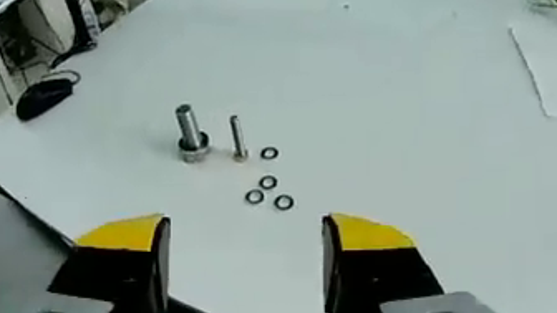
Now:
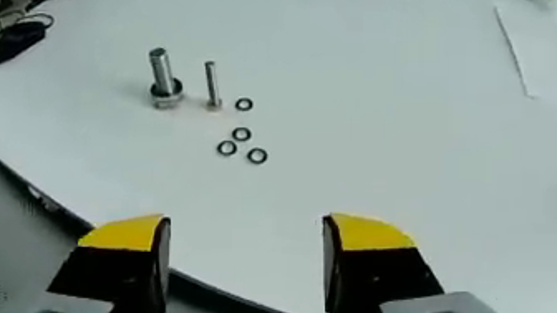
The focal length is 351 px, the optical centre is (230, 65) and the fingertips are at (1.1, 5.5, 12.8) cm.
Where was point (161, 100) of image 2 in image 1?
[189, 153]
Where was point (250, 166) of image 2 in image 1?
[277, 213]
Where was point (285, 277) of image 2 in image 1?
out of view
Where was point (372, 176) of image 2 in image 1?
[394, 211]
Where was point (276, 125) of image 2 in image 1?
[302, 168]
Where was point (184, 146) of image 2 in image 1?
[213, 197]
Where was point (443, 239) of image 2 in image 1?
[464, 263]
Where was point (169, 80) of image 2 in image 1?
[196, 134]
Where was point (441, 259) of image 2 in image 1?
[462, 282]
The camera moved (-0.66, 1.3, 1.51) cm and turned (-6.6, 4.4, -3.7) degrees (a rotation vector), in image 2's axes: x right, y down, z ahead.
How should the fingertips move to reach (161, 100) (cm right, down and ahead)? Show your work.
Same point in image 1: (189, 153)
Lens distortion: small
With the camera's turn undone = (189, 153) rotated by (6.6, -4.4, 3.7) degrees = (158, 108)
Disparity in y = 108 - 100 = 8 px, too small to triangulate
Depth by eye ~ 37.5 cm
Right of the camera = (x - centre x) * depth / focal length = (161 - 230) * 37.5 / 351 = -7.4 cm
Down from the camera = (y - centre y) * depth / focal length = (100 - 65) * 37.5 / 351 = 3.7 cm
Offset = (right, down, depth) - fingertips = (-7.4, 3.7, 37.5) - (1.1, 5.5, 12.8) = (-8.5, -1.8, 24.7) cm
If I closed now, would that point be between the fingertips? no
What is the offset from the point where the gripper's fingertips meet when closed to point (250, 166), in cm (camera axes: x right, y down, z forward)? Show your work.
Same point in image 1: (277, 213)
Lens distortion: small
With the camera's turn undone = (277, 213) rotated by (6.6, -4.4, 3.7) degrees = (241, 168)
Disparity in x = 241 - 250 = -9 px, too small to triangulate
Depth by eye ~ 31.9 cm
Right of the camera ~ 1.9 cm
Down from the camera ~ 9.4 cm
Offset = (right, down, depth) - fingertips = (1.9, 9.4, 31.9) - (1.1, 5.5, 12.8) = (0.8, 3.9, 19.1) cm
If I closed now, would that point be between the fingertips? no
